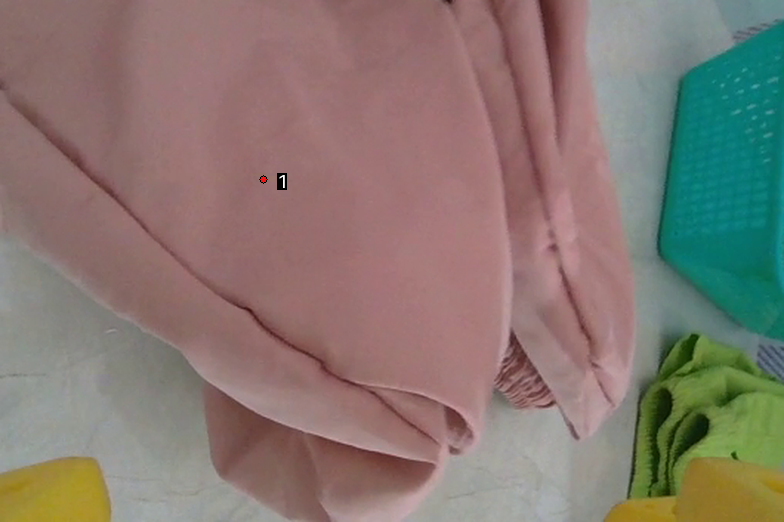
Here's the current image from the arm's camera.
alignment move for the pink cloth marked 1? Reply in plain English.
The planar move that aligns the end effector with the pink cloth marked 1 is 4.2 centimetres left and 1.3 centimetres up.

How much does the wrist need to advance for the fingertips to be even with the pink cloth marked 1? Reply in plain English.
Along the gripper's pointing direction, the pink cloth marked 1 lies ahead of the fingertips by 12.2 centimetres.

